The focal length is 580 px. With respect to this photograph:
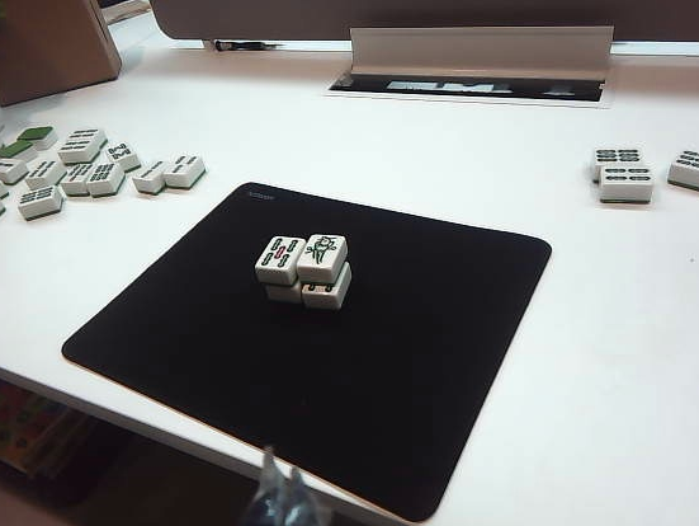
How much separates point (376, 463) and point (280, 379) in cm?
10.6

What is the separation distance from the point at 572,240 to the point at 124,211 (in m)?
0.501

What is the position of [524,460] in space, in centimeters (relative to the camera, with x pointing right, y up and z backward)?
(11.3, -12.8, -37.8)

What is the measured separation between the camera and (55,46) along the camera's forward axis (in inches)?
38.99

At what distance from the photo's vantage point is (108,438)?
1.285 metres

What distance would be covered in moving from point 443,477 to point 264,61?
0.816 meters

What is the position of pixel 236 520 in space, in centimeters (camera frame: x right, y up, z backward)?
(-22.5, -51.1, -115.0)

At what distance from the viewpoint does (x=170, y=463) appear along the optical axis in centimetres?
126.8

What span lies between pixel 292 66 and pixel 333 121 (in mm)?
225

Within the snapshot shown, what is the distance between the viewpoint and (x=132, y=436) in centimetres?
133.7

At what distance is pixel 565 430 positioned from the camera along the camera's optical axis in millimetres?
389

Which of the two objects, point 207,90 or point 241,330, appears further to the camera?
point 207,90

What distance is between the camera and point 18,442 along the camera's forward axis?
3.768ft

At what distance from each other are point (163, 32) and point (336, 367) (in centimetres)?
89.6

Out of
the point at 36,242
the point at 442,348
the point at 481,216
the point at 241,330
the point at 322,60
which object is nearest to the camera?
the point at 442,348

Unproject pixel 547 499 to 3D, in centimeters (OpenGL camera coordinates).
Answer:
(12.1, -14.4, -35.6)

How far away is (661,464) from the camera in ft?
1.189

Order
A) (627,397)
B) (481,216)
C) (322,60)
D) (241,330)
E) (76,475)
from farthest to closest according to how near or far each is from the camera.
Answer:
(76,475) > (322,60) > (481,216) > (241,330) > (627,397)

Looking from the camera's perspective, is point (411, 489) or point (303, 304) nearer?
point (411, 489)

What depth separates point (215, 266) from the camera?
1.899ft

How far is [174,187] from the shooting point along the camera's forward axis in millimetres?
715

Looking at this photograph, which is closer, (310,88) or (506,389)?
(506,389)

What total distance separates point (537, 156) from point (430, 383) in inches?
13.03
